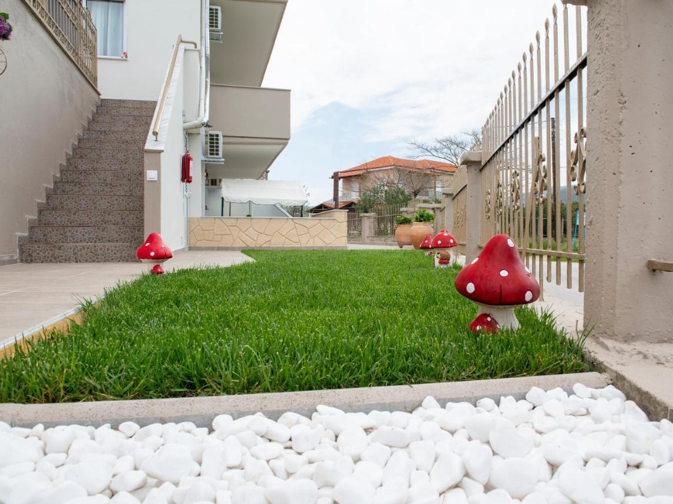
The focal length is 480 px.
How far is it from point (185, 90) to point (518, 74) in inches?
338

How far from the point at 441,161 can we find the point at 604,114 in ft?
118

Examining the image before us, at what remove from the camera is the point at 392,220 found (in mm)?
21149

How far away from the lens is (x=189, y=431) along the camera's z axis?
150 centimetres

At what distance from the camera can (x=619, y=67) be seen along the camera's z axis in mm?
2012

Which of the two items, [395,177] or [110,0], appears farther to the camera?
[395,177]

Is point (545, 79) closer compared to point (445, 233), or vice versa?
point (545, 79)

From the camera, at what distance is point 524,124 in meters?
3.99

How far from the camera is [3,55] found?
630cm

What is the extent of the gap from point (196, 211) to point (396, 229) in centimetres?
795

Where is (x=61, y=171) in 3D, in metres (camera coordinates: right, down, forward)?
(-4.90, -1.44, 8.56)

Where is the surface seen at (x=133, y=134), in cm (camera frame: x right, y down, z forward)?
(-425, -246, 1002)

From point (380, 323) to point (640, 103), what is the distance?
156 centimetres

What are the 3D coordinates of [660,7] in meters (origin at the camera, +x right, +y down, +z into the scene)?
(1.38, -1.05, 2.01)

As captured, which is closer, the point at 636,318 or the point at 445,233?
the point at 636,318

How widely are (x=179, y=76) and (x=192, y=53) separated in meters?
1.88

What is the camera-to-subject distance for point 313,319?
2.67 meters

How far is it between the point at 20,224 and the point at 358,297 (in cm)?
593

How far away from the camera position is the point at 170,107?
8.50 metres

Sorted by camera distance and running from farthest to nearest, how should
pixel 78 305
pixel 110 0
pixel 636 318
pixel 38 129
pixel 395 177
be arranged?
pixel 395 177 > pixel 110 0 > pixel 38 129 > pixel 78 305 > pixel 636 318

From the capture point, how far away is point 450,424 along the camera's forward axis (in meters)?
1.47

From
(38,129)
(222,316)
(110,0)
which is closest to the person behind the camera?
(222,316)

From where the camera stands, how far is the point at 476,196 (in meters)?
6.10
